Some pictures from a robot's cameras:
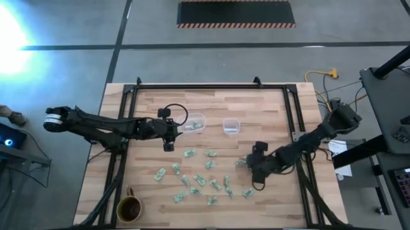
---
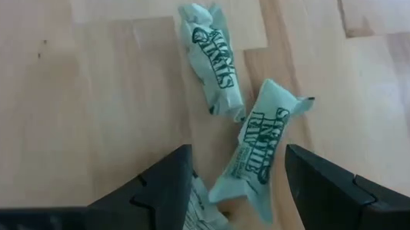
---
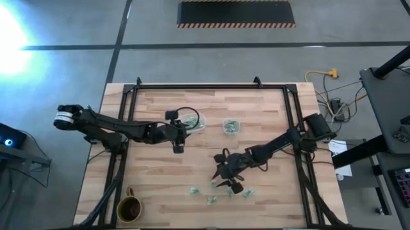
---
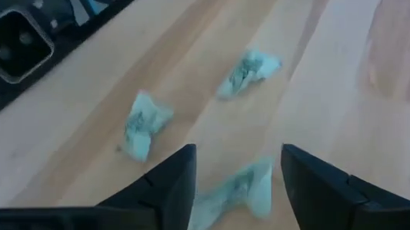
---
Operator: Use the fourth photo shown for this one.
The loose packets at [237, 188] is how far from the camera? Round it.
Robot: 5 inches
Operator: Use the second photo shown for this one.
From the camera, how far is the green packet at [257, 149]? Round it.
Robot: 4 inches
